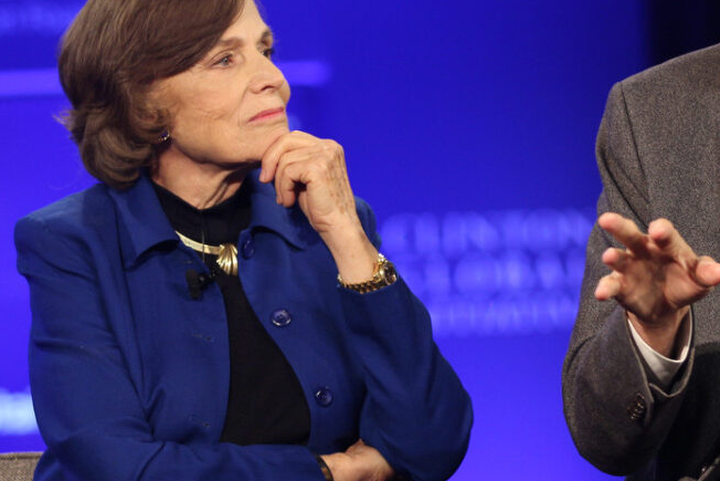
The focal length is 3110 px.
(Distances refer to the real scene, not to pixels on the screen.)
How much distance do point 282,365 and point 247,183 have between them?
1.78 feet

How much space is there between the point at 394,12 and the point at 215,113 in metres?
3.21

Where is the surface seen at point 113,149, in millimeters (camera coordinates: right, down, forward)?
(-408, -150, 5173)

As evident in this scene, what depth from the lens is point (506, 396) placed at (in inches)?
325

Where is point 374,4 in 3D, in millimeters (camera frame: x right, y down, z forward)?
(40, -630, 8322)

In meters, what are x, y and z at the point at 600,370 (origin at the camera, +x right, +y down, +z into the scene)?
(0.35, 0.19, 4.55)

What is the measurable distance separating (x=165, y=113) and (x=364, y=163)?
312 centimetres

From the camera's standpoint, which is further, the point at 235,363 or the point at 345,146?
the point at 345,146

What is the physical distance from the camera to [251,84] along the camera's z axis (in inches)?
205

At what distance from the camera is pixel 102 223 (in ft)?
16.6

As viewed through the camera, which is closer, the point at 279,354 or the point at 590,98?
the point at 279,354

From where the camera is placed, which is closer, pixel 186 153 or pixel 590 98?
pixel 186 153

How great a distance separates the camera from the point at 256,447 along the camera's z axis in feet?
15.6

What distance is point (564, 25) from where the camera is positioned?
8.33 m

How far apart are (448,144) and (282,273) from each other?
3.24 m

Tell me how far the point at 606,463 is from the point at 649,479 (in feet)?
0.65

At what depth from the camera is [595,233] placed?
497 cm

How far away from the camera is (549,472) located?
8.27m

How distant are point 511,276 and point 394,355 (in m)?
3.46

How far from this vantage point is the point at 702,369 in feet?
15.5

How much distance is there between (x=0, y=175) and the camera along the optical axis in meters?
8.19
